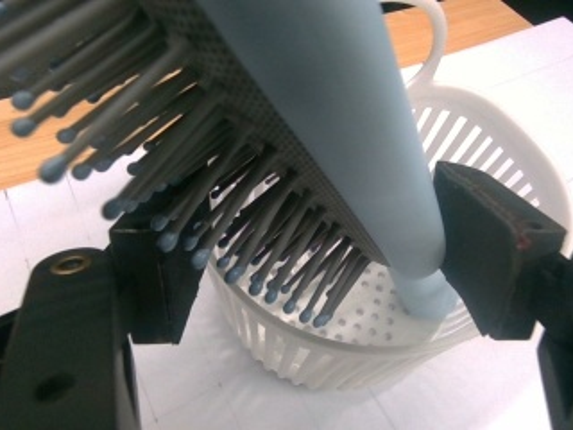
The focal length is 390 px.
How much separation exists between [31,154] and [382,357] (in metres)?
0.261

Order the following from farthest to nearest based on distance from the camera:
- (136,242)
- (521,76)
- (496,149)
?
(521,76), (496,149), (136,242)

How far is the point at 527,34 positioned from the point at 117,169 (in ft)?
1.311

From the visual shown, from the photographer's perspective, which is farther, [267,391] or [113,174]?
[113,174]

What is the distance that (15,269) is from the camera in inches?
7.90

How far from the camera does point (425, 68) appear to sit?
16.0 cm

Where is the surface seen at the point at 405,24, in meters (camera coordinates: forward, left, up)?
(0.391, -0.122, 0.195)

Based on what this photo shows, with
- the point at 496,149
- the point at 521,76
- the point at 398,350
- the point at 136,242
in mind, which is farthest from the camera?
the point at 521,76

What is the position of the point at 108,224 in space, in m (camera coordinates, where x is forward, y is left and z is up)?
(0.219, 0.099, -0.005)

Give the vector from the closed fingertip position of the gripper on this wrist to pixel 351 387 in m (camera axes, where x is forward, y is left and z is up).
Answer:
(0.074, -0.022, -0.086)

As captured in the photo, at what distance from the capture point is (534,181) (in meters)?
0.158

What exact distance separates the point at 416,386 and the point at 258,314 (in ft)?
0.406

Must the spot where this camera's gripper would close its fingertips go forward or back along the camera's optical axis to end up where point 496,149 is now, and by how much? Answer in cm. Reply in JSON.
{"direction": "forward", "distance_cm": 6.5}

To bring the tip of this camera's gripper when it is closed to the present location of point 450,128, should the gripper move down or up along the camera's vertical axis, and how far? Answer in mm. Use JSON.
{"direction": "up", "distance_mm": 37}

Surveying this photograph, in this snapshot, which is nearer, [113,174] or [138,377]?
[138,377]

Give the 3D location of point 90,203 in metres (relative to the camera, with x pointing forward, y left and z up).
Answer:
(0.226, 0.112, 0.007)

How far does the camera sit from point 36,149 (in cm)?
26.5

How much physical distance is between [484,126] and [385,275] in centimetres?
9.3

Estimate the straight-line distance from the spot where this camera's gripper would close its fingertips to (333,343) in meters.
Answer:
0.041

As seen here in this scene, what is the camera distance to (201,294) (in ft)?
0.666

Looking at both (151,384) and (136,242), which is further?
(151,384)

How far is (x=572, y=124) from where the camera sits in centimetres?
31.4

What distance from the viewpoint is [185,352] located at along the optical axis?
0.187m

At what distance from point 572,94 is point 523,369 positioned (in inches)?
10.51

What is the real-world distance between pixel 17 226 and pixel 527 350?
28.4 centimetres

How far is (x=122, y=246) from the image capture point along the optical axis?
74 mm

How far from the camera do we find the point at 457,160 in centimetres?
18.9
